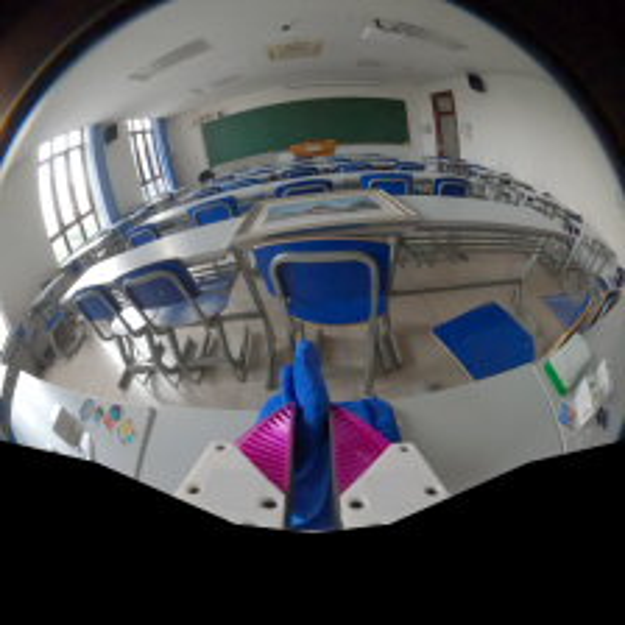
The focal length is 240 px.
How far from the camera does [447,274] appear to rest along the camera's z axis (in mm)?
1873

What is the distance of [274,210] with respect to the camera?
973 millimetres

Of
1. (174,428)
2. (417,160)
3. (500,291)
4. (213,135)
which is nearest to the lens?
(174,428)

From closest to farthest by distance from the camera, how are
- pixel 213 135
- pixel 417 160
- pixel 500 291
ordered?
pixel 500 291 < pixel 213 135 < pixel 417 160

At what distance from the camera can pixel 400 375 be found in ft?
3.933

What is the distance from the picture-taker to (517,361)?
2.016 ft

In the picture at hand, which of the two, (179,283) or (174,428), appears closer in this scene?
(174,428)

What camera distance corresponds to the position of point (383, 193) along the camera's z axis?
1.011m

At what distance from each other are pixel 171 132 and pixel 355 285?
7281 mm

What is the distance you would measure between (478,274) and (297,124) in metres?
5.671

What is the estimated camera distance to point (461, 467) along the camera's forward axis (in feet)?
0.633

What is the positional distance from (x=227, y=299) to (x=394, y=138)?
21.925 ft

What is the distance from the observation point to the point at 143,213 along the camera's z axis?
10.178 feet

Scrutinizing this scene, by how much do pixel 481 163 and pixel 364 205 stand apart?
5.048m

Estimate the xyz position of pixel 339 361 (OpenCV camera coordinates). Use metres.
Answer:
(0.142, 0.271, 1.312)

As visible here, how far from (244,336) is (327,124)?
6.050 meters

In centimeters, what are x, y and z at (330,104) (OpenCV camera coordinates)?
(45.2, -528.0, 448.9)

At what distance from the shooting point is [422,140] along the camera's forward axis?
5103mm

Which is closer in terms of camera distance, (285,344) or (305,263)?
(305,263)

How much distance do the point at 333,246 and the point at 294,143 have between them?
20.283 feet

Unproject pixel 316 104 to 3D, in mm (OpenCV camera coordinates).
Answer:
(96, -5254, 4481)

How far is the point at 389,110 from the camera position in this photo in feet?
14.914

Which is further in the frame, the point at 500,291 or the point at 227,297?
the point at 500,291
